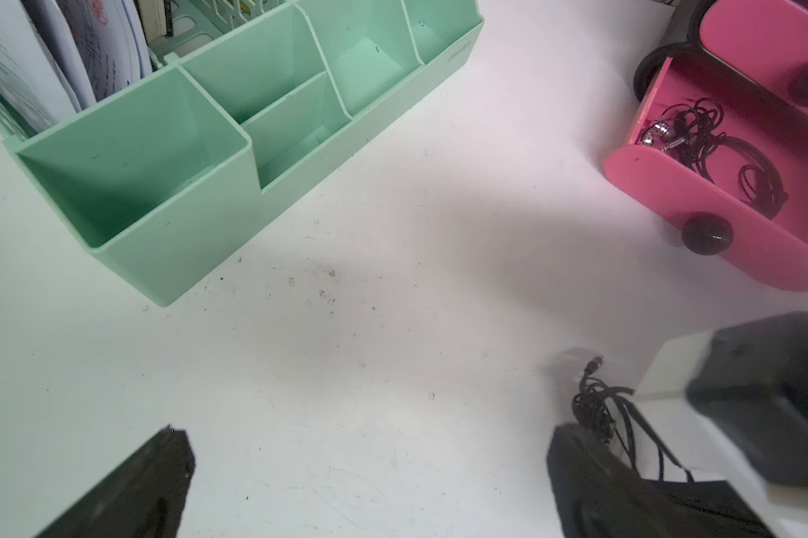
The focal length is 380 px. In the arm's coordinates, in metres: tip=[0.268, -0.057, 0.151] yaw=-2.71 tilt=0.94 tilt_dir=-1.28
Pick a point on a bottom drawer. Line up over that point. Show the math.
Bottom drawer: at (784, 248)
Where the gripper would land: (329, 435)
Error right in the picture: about 0.327 m
Error up in the picture: about 0.113 m
Picture right, in the arm's axes = (cos(yaw), sin(yaw)) = (cos(-2.71), sin(-2.71)) = (-0.908, -0.418)
Picture up, in the arm's axes = (-sin(yaw), cos(yaw)) = (0.418, -0.908)
Move = error right * picture right + error up * picture up = 0.327 * (-0.908, -0.418) + 0.113 * (0.418, -0.908) = (-0.250, -0.239) m
Goal = tip + move = (0.268, -0.057) + (-0.250, -0.239) = (0.018, -0.296) m
Length of the move = sqrt((-0.250)^2 + (-0.239)^2) = 0.346 m
Lined up to begin with (within 0.02 m)? 0.346 >= 0.02, so no
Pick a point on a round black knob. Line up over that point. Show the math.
Round black knob: at (705, 231)
Where the gripper would land: (329, 435)
Error right in the picture: about 0.278 m
Error up in the picture: about 0.128 m
Picture right, in the arm's axes = (cos(yaw), sin(yaw)) = (cos(-2.71), sin(-2.71)) = (-0.908, -0.418)
Picture up, in the arm's axes = (-sin(yaw), cos(yaw)) = (0.418, -0.908)
Move = error right * picture right + error up * picture up = 0.278 * (-0.908, -0.418) + 0.128 * (0.418, -0.908) = (-0.199, -0.232) m
Goal = tip + move = (0.268, -0.057) + (-0.199, -0.232) = (0.069, -0.289) m
Length of the move = sqrt((-0.199)^2 + (-0.232)^2) = 0.306 m
Lined up to begin with (within 0.02 m)? 0.306 >= 0.02, so no
